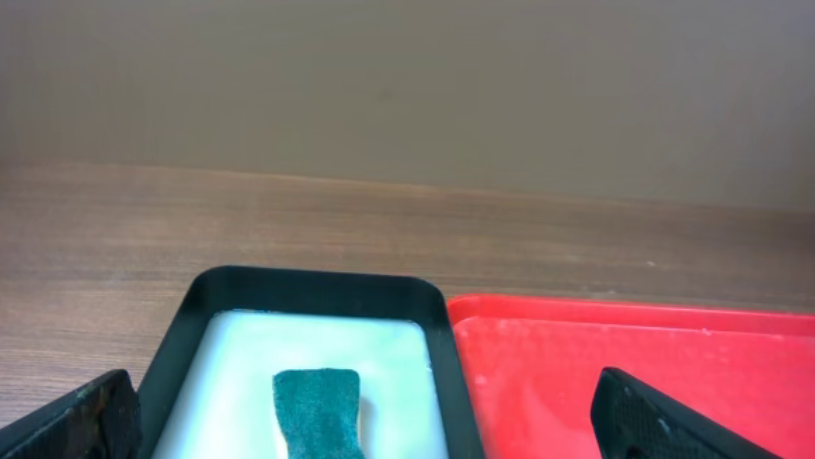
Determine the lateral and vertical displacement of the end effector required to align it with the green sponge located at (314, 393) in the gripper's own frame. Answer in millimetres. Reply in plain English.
The sideways and vertical offset from the gripper's axis to the green sponge located at (314, 393) is 31 millimetres left and 132 millimetres down.
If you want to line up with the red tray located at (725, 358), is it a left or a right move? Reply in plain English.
The lateral correction needed for the red tray located at (725, 358) is to the right.
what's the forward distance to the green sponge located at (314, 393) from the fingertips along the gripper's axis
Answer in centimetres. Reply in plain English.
The gripper's remaining advance to be level with the green sponge located at (314, 393) is 12.9 centimetres.
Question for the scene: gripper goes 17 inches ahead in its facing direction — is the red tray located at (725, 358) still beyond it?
no
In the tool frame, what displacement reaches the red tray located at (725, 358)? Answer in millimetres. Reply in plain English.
The hand-frame displacement from the fingertips to the red tray located at (725, 358) is 294 millimetres right, 183 millimetres down and 216 millimetres forward.
